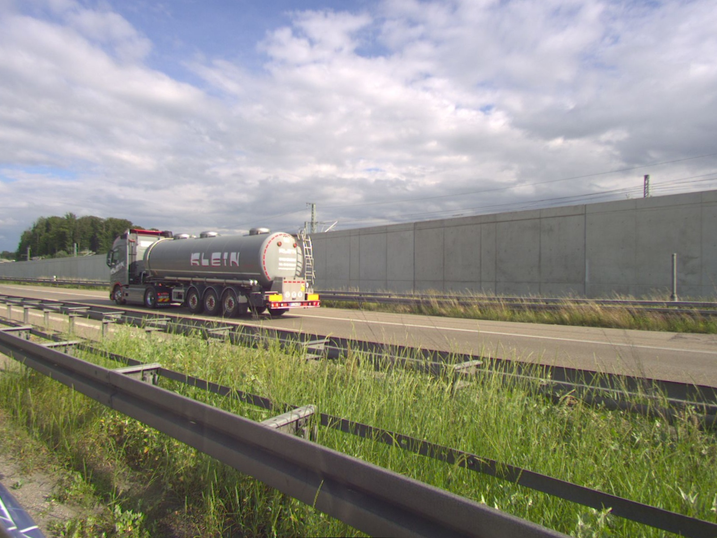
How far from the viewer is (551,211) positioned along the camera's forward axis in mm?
23448

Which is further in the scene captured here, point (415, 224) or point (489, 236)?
point (415, 224)

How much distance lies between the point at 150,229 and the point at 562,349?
1922cm

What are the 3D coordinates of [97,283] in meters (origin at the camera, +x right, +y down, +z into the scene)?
(-28.66, 1.58, 48.24)

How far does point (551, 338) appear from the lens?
1194 centimetres

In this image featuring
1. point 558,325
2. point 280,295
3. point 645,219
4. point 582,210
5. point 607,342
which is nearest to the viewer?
point 607,342

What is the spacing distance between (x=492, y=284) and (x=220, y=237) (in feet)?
49.8

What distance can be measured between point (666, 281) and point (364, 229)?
1768 cm

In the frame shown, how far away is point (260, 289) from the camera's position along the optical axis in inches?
745

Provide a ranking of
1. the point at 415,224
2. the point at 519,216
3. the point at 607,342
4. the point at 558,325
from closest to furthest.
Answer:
1. the point at 607,342
2. the point at 558,325
3. the point at 519,216
4. the point at 415,224

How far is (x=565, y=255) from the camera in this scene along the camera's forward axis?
22958mm

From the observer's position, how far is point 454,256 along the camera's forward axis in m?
26.9

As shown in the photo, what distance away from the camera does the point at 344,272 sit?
15.3 meters

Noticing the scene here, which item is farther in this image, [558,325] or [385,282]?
[385,282]

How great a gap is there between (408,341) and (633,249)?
1566 centimetres

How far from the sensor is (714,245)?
19200 mm

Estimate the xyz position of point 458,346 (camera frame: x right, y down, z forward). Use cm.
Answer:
(225, 170, 1019)

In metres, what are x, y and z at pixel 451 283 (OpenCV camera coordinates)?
(5.57, 0.82, 26.99)

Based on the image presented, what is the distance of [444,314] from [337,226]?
7.53 meters

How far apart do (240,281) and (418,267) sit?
14714 mm

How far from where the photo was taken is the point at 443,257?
89.9ft

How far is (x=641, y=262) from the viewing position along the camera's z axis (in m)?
20.9

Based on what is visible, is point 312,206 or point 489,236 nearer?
point 489,236
